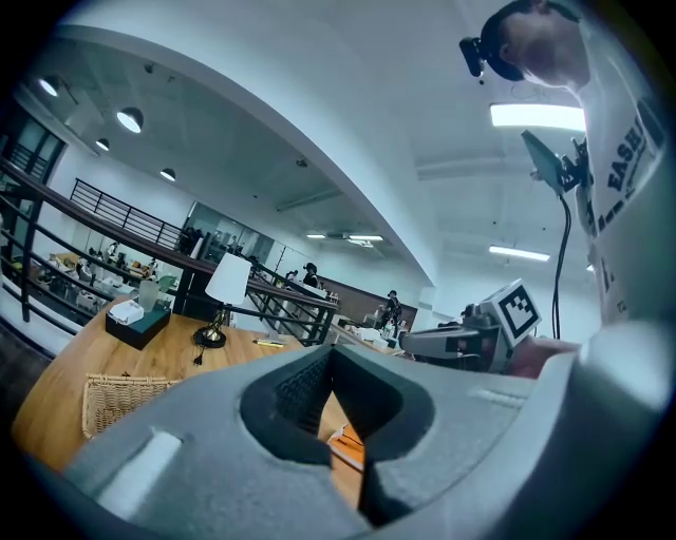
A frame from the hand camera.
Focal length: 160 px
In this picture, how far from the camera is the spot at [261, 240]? It's roughly 5.58 meters from the lens.
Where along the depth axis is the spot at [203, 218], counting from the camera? Depth: 4.49 meters.
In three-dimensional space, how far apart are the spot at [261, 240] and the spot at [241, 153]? Around 3.07 meters.
